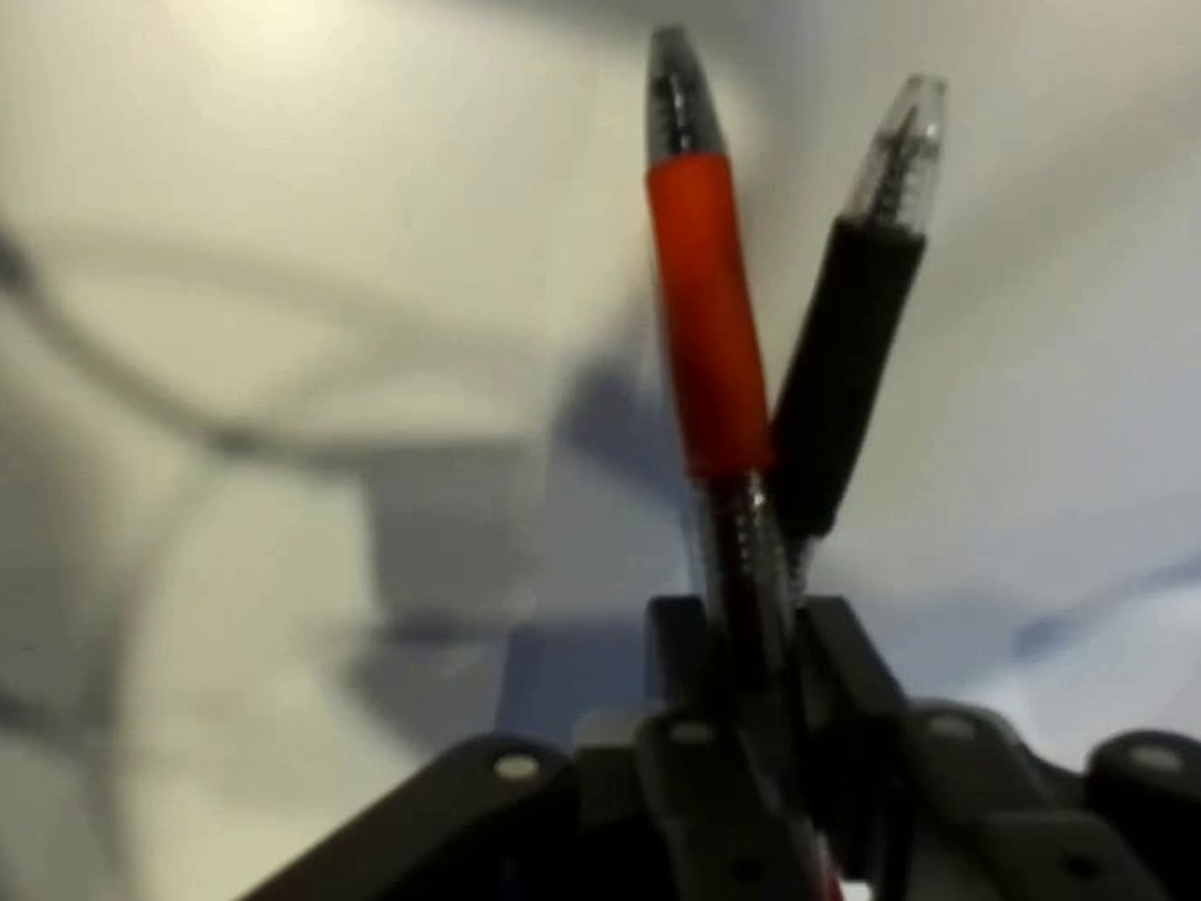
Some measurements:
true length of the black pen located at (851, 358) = 0.064 m.
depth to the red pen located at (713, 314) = 0.141 m.
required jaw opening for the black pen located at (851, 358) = 0.011 m.
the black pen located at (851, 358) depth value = 0.148 m.
